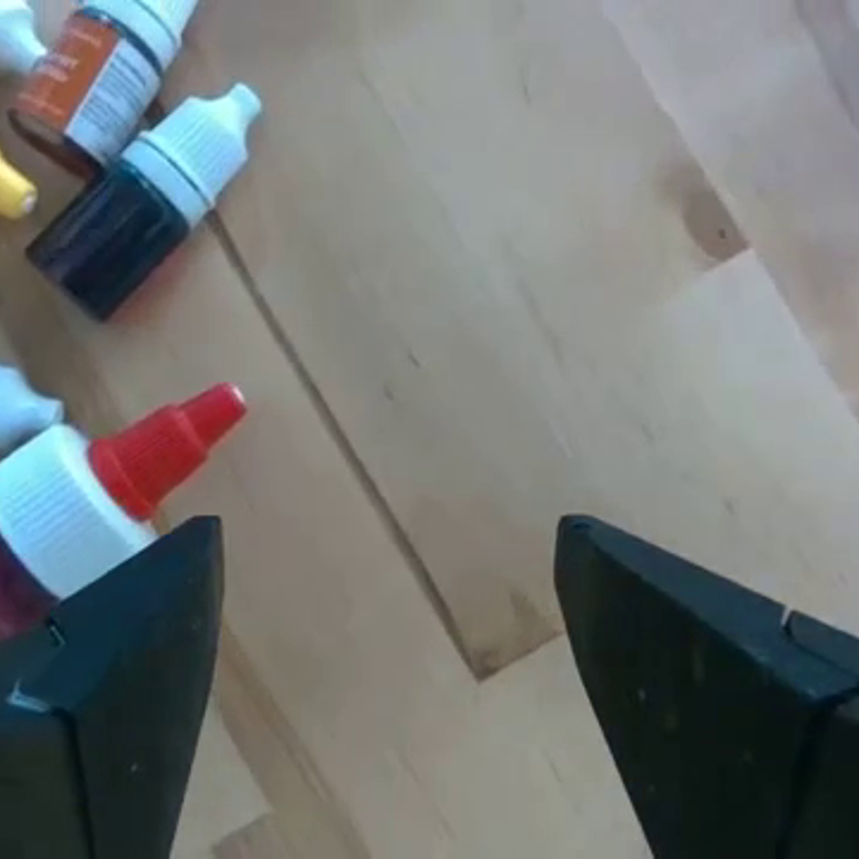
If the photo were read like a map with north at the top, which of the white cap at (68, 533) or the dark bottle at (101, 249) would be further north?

the dark bottle

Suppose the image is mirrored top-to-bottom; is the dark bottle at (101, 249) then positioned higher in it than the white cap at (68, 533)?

no

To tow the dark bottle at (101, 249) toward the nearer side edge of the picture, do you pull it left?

yes

